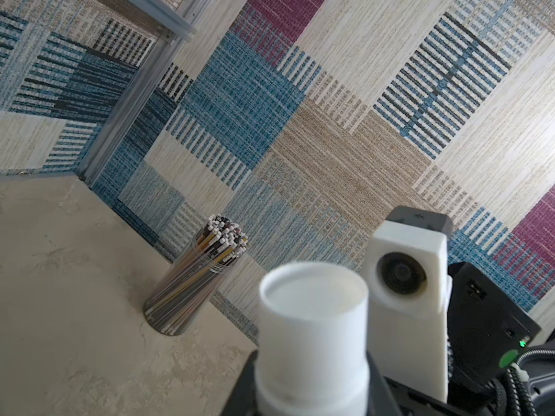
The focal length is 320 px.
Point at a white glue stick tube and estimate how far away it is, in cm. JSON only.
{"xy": [312, 375], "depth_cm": 6.2}
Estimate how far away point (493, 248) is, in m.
0.646
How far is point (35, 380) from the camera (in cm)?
35.9
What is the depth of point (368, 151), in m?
0.661
